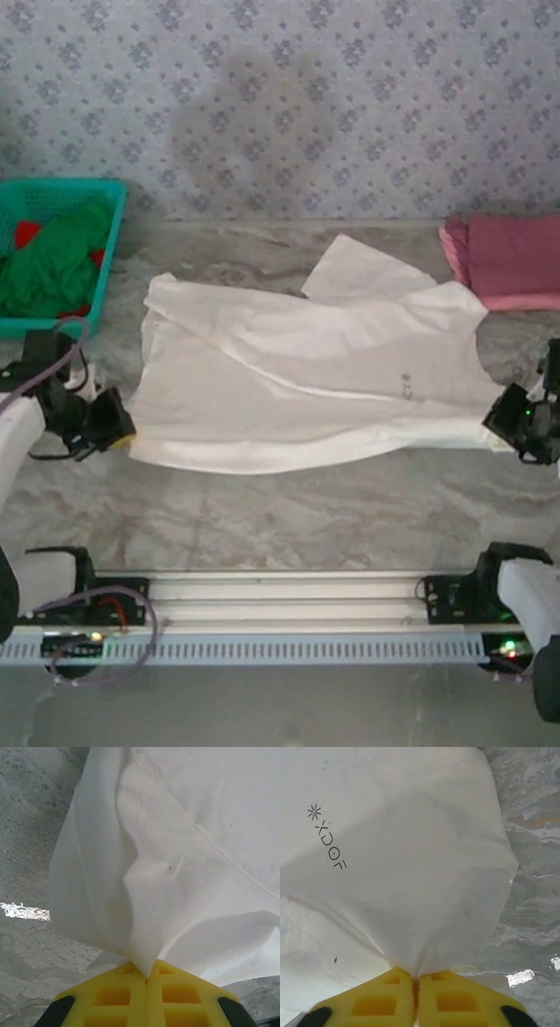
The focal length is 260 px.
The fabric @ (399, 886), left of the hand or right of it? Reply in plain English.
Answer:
Left.
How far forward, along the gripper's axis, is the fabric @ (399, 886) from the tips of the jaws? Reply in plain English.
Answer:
Close to 15.6 centimetres.
